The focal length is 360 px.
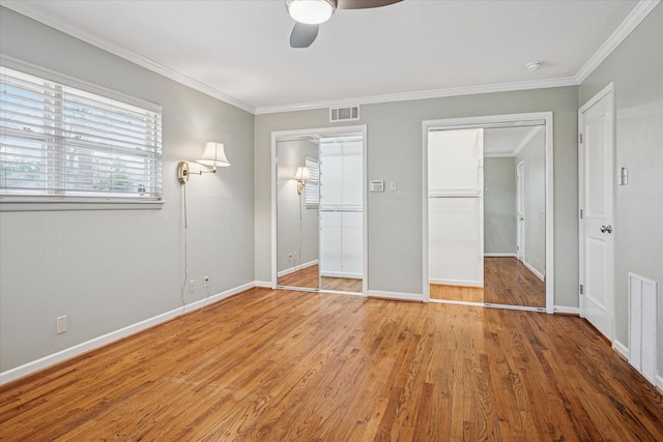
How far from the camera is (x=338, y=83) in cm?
412

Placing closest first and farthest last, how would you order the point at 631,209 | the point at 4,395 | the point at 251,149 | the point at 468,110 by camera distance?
the point at 4,395
the point at 631,209
the point at 468,110
the point at 251,149

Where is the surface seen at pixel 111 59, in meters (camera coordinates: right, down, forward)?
(-1.93, -1.41, 3.14)

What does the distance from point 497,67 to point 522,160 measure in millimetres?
1296

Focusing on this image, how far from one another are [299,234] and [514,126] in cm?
314

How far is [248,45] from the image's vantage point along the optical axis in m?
3.13

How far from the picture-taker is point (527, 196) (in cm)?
430

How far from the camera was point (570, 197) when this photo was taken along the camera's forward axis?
3.94m

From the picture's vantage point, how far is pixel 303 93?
4.51m

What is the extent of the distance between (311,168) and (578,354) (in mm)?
3768

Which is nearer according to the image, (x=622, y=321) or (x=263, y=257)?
(x=622, y=321)

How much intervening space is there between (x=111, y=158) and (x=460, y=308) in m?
3.94

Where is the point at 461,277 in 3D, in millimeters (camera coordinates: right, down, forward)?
(1906, 835, 5270)

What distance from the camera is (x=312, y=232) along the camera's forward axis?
5.33m

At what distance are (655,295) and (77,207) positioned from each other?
13.8 ft

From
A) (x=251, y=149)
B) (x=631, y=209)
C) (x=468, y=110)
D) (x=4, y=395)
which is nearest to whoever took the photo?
(x=4, y=395)

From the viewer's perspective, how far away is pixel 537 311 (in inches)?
161

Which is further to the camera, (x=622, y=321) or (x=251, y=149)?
(x=251, y=149)

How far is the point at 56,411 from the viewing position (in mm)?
2117

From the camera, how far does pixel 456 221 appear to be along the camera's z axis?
5262mm

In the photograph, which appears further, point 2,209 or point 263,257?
point 263,257

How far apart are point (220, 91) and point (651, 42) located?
4.07 meters

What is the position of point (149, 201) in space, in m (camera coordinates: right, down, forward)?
(-1.77, -0.19, 3.49)
